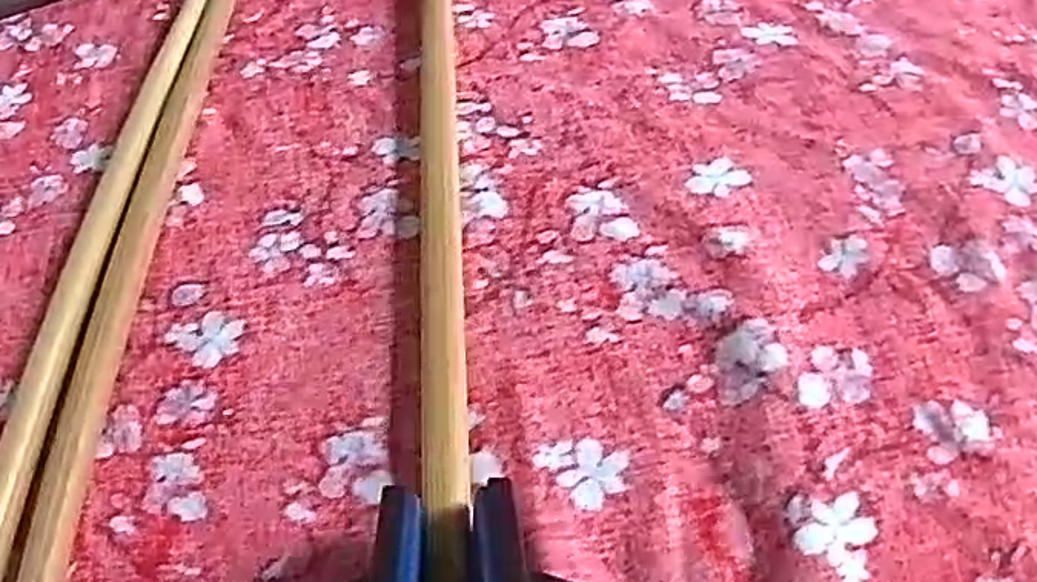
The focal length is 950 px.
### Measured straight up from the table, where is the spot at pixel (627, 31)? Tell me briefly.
The spot at pixel (627, 31) is 0.0cm above the table.

